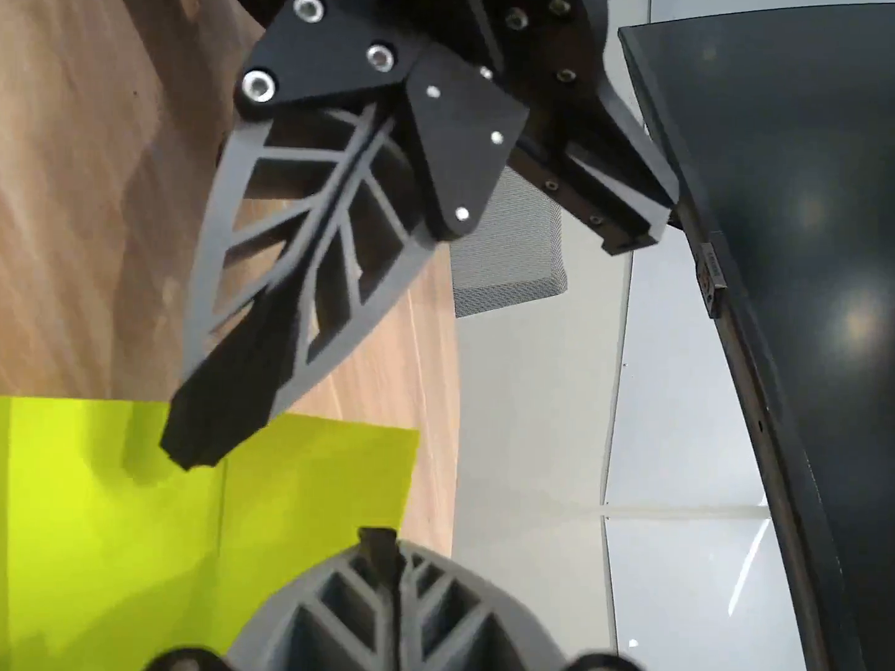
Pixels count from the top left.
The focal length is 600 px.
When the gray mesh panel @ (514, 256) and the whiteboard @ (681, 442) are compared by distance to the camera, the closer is the gray mesh panel.
